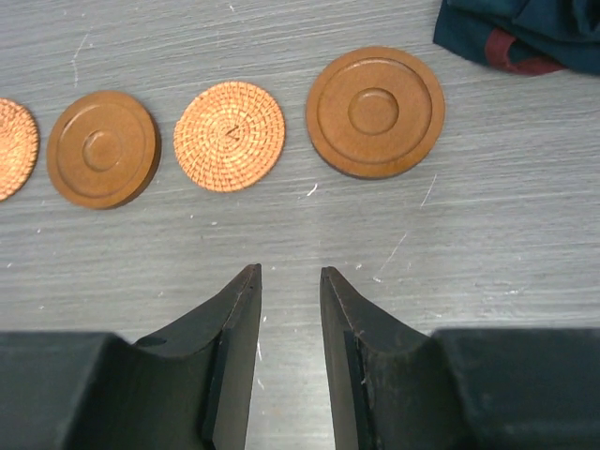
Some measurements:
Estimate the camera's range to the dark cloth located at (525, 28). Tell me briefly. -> Roughly 25.9cm from the viewpoint.
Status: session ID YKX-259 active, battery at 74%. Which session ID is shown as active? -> YKX-259
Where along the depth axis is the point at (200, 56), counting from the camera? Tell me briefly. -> 33.6cm from the camera.
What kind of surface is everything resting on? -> A scuffed grey wood-grain surface
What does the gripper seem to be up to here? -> Perhaps picking up or arranging round coasters
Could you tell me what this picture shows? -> Two dark gripper fingers reach over a worn grey surface holding round brown wooden discs, round woven mats and a dark bundle of cloth.
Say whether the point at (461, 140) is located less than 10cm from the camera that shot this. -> no
